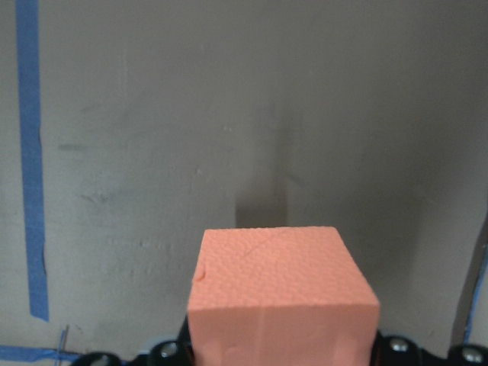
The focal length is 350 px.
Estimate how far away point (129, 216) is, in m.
0.182
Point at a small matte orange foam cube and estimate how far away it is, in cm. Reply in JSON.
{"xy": [282, 296], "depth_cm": 11.0}
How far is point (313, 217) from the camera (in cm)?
18.5
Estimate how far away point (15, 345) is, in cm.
19.9
